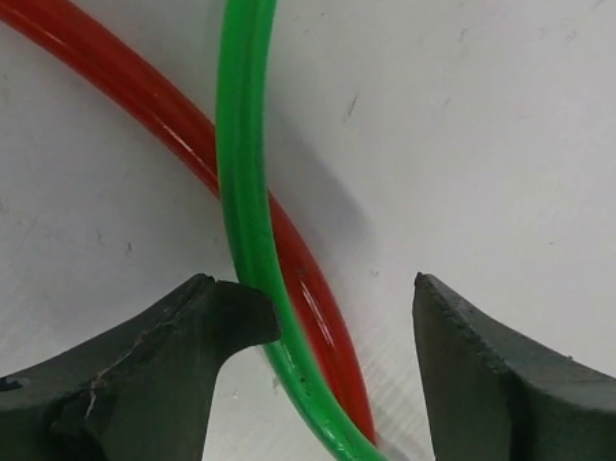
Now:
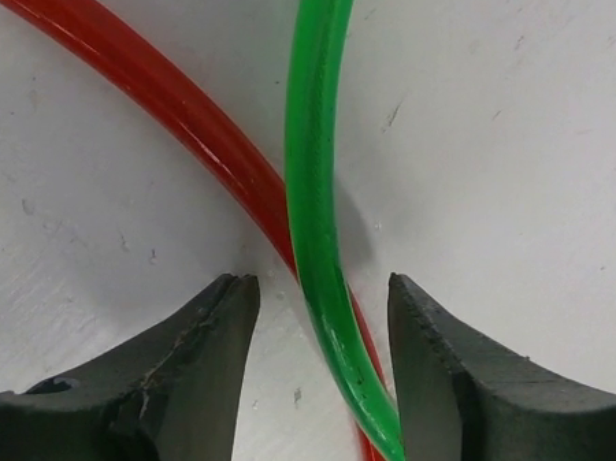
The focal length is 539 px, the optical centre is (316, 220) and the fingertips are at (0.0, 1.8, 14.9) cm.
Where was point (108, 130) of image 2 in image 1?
[81, 125]
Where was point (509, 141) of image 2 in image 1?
[460, 128]
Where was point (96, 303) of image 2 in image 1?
[74, 301]
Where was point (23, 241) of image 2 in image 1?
out of view
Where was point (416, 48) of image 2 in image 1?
[369, 42]
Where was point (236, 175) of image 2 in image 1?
[209, 166]
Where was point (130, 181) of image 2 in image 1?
[105, 175]
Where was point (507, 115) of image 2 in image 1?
[456, 103]
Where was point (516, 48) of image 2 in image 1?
[460, 40]
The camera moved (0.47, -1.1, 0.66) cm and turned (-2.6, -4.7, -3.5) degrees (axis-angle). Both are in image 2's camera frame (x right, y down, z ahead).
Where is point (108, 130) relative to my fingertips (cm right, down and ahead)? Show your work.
Same point in image 1: (81, 125)
Lens distortion: small
Corrected for the turn = (81, 125) rotated by (2.6, 4.7, 3.5) degrees = (137, 90)
Shift in y = 90 - 130 = -40 px
Pixels from centre = 90 - 220 = -130 px
Depth = (focal length * move down - pixels from centre * move ahead) / shift = (539 * (-1.1) - (-130) * 0.66) / (-40) = (-592.9 - (-85.8)) / (-40) = -507.1 / (-40) = 12.7 cm
Right of the camera = (x - centre x) * depth / focal length = (108 - 316) * 12.7 / 539 = -4.9 cm
Down from the camera = (y - centre y) * depth / focal length = (130 - 220) * 12.7 / 539 = -2.1 cm
From the fingertips = (right, down, depth) - fingertips = (-4.9, -2.1, 12.7) - (0.0, 1.8, 14.9) = (-4.9, -3.9, -2.2) cm
Between the fingers? no
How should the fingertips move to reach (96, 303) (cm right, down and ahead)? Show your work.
Same point in image 1: (74, 301)
Lens distortion: small
Corrected for the turn = (74, 301) rotated by (2.6, 4.7, 3.5) degrees = (123, 261)
Shift in y = 261 - 303 = -42 px
Pixels from centre = 261 - 220 = 41 px
Depth = (focal length * move down - pixels from centre * move ahead) / shift = (539 * (-1.1) - 41 * 0.66) / (-42) = (-592.9 - 27.06) / (-42) = -619.96 / (-42) = 14.8 cm
Right of the camera = (x - centre x) * depth / focal length = (96 - 316) * 14.8 / 539 = -6.0 cm
Down from the camera = (y - centre y) * depth / focal length = (303 - 220) * 14.8 / 539 = 2.3 cm
From the fingertips = (right, down, depth) - fingertips = (-6.0, 2.3, 14.8) - (0.0, 1.8, 14.9) = (-6.0, 0.5, -0.1) cm
Between the fingers? no
